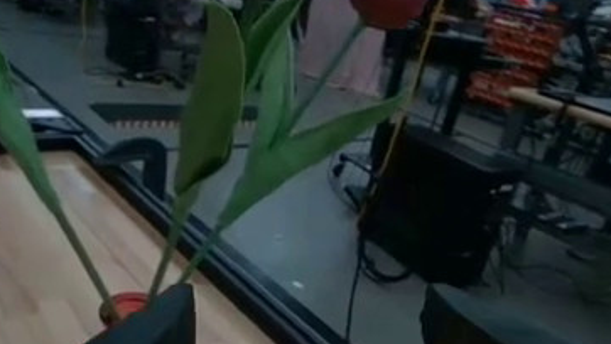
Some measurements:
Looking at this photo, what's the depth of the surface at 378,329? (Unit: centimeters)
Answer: About 197.6 centimeters.
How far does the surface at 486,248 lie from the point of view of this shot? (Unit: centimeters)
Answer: About 239.4 centimeters.
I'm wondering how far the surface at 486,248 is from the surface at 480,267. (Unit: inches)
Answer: About 4.0 inches.
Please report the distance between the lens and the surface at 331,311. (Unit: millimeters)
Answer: About 2028 millimeters.
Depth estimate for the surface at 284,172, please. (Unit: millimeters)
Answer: About 259 millimeters.
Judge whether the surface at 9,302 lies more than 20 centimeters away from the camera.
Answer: Yes.
